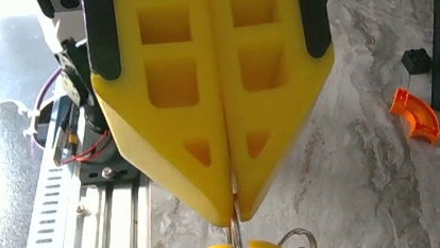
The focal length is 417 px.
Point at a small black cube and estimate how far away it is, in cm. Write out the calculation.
Pixel: (415, 59)
Opposite edges: (403, 63), (432, 60)
Apparent size = √((432 − 403)² + (63 − 60)²) = 29 px
Real size ≈ 4.1 cm
Distance from the camera = focal length × real size / apparent size = 417 × 4.1 / 29 = 59.0 cm
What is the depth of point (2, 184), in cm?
48.8
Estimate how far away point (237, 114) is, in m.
0.08
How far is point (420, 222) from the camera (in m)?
0.47
